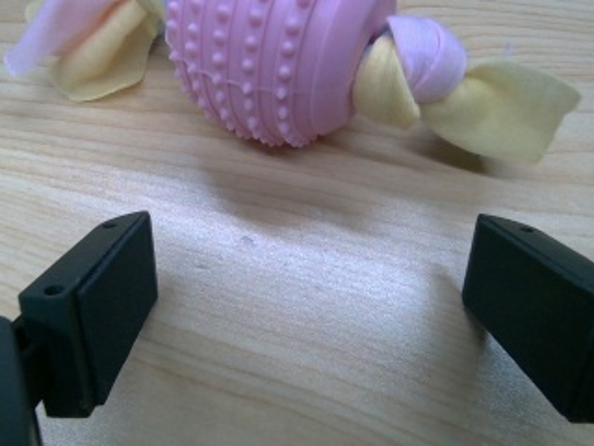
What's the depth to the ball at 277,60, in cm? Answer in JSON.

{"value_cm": 8.6}

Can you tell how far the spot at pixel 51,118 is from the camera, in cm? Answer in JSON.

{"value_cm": 12.4}

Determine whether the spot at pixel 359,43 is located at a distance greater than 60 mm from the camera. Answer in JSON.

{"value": true}

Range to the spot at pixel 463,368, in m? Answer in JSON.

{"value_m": 0.095}

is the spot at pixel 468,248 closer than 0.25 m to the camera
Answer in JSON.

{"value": true}

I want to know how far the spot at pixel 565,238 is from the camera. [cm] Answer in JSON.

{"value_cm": 11.1}

